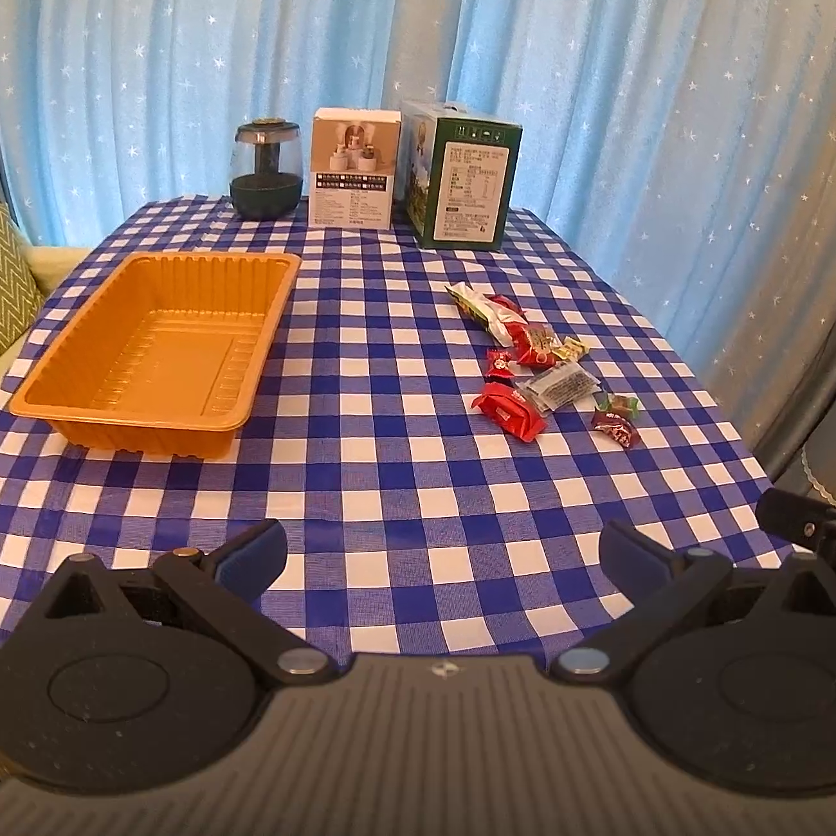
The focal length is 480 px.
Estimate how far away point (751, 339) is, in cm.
112.8
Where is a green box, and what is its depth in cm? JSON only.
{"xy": [458, 161], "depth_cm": 60.2}
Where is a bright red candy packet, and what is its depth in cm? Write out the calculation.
Location: (505, 404)
Edges: (483, 389), (539, 432)
Span in the image = √((539 - 483)² + (432 - 389)²) = 71 px
Actual span ≈ 6.2 cm
Depth = focal length · actual span / span in the image = 480 · 6.2 / 71 = 41.9 cm
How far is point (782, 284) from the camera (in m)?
1.002
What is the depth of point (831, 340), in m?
0.976
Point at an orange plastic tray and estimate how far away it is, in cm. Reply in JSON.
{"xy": [158, 364], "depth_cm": 41.6}
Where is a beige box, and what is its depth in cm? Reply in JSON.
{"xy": [354, 146], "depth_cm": 63.6}
